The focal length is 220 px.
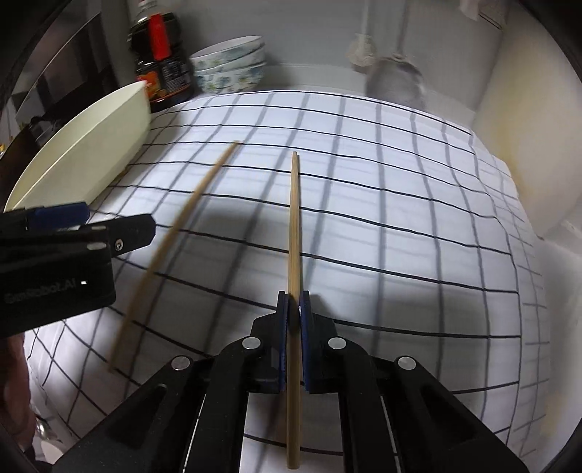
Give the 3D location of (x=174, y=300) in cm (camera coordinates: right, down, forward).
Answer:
(-7.8, 3.5, 13.0)

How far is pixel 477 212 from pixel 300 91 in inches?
10.35

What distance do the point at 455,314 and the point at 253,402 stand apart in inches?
5.60

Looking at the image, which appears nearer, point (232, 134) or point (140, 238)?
point (140, 238)

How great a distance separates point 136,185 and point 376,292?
248 millimetres

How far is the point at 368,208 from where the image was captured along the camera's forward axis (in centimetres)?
17.0

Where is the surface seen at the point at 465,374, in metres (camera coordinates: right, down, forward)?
(0.115, 0.084, 0.098)

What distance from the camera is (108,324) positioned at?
11.6 cm

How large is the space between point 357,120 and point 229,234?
20.7 cm

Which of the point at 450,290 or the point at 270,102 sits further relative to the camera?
the point at 270,102

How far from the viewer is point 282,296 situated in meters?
0.115

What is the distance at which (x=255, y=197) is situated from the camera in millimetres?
175

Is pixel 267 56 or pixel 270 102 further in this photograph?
pixel 267 56

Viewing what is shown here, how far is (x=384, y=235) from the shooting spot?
157mm

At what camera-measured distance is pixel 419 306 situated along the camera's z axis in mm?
128

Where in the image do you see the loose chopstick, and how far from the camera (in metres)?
(161, 253), 0.149 metres

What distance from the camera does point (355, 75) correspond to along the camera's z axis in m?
0.299

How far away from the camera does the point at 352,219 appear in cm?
16.4
